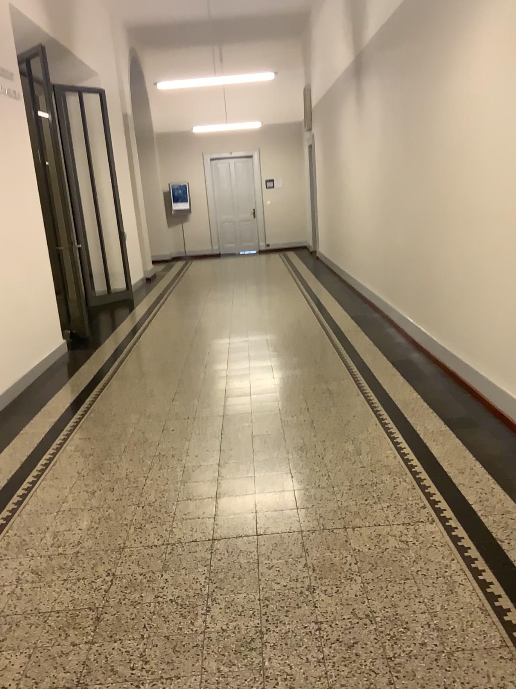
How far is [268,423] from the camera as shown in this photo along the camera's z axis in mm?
4134

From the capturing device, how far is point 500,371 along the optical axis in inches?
153

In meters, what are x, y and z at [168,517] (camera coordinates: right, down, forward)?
(-0.44, 0.84, 3.04)

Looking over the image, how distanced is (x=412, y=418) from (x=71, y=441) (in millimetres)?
2226

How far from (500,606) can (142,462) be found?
2.16 meters

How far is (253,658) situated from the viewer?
206 cm

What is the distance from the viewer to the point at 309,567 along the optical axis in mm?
2546

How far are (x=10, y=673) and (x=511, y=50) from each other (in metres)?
3.73

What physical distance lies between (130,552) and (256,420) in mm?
1583

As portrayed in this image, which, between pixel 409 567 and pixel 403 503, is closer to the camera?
pixel 409 567

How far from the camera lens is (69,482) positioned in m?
3.51

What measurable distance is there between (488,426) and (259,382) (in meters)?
1.86

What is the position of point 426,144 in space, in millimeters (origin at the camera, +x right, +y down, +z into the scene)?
(1337, -1578, 4937)

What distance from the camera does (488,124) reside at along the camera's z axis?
12.3 ft

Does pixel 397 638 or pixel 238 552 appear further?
pixel 238 552

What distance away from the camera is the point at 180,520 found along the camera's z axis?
118 inches

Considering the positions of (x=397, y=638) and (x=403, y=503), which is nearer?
(x=397, y=638)

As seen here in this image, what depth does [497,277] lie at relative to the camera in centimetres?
379

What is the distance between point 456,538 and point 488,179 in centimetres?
224

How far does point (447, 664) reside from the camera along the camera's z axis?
197cm

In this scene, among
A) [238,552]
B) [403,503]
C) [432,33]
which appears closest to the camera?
[238,552]

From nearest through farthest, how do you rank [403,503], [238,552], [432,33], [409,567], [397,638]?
[397,638]
[409,567]
[238,552]
[403,503]
[432,33]

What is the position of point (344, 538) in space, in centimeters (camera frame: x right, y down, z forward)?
(38, 85, 274)
